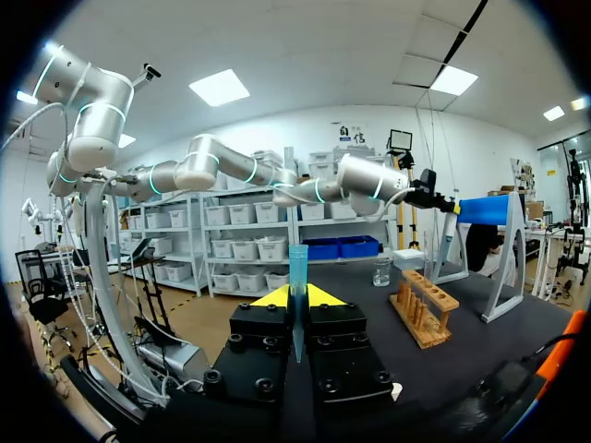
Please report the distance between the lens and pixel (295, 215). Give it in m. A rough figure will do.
Along the camera's viewing axis, pixel (295, 215) is 2.1 meters out.
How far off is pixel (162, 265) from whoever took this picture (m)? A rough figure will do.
Seen from the camera, pixel (162, 265) lies at a depth of 2.6 meters.
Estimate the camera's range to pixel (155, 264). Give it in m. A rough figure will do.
By my estimate, pixel (155, 264) is 2.6 meters from the camera.
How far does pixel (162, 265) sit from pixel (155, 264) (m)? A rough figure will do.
The segment joining pixel (155, 264) and pixel (162, 265) has a length of 0.2 meters.
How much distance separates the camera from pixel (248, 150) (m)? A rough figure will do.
Looking through the camera, pixel (248, 150) is about 2.8 meters away.
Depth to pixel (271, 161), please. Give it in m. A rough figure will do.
The scene depth at pixel (271, 161) is 2.2 meters.
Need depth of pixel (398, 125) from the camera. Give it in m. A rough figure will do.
Pixel (398, 125) lies at roughly 2.4 meters from the camera.
